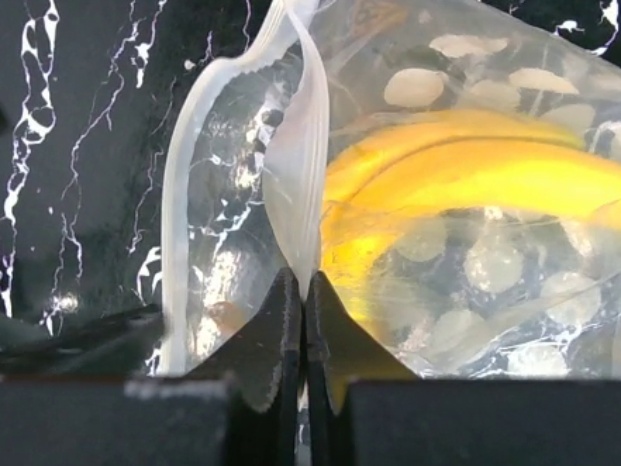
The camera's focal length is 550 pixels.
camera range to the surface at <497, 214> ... 0.270 m
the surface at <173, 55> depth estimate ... 0.320 m
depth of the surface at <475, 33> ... 0.283 m
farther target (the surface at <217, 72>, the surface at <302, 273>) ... the surface at <217, 72>
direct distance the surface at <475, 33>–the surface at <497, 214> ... 0.097 m
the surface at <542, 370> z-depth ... 0.290 m
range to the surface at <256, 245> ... 0.322 m
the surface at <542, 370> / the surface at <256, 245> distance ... 0.169 m
